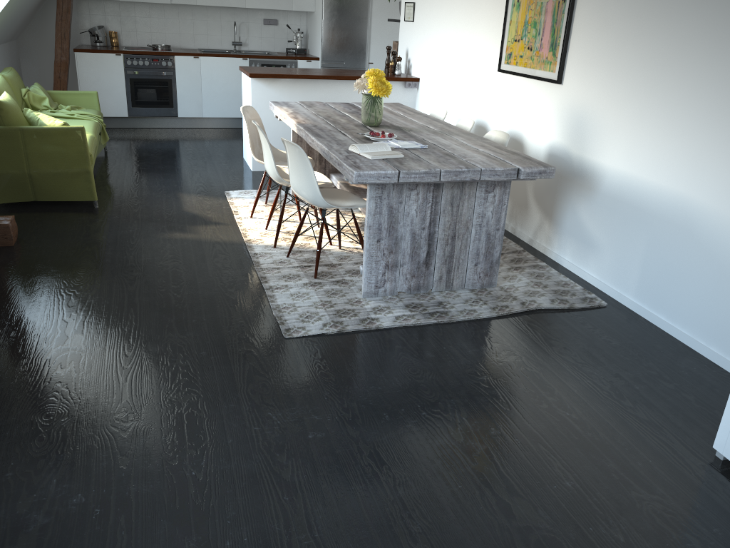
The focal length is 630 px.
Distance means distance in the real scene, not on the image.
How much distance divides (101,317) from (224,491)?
148cm

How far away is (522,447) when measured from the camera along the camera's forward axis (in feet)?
7.87

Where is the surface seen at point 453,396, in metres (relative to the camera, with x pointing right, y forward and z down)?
(0.38, 2.69, 0.52)

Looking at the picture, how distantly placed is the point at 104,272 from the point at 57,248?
1.81 feet

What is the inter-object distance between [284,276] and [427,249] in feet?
2.87

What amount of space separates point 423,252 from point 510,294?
59cm

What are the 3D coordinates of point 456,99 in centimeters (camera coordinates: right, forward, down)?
(80, 554, -153)

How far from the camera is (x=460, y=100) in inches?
215

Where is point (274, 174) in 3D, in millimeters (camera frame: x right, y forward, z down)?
(-578, 4051, -637)

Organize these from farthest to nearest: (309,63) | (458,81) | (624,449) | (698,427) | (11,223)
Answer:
(309,63), (458,81), (11,223), (698,427), (624,449)

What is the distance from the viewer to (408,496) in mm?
2118

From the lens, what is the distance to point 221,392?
262 centimetres

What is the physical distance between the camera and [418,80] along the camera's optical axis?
20.6 ft

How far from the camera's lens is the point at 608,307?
11.9 feet

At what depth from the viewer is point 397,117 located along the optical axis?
4.68 m

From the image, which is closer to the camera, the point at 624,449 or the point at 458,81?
the point at 624,449

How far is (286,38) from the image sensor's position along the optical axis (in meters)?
8.66

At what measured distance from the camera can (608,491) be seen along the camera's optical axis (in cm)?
219

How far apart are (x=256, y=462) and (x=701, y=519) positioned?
1.51 metres

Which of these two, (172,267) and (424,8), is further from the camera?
(424,8)

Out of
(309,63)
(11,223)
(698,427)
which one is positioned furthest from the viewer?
(309,63)

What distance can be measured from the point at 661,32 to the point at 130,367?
3099 millimetres

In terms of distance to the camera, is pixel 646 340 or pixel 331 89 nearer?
pixel 646 340
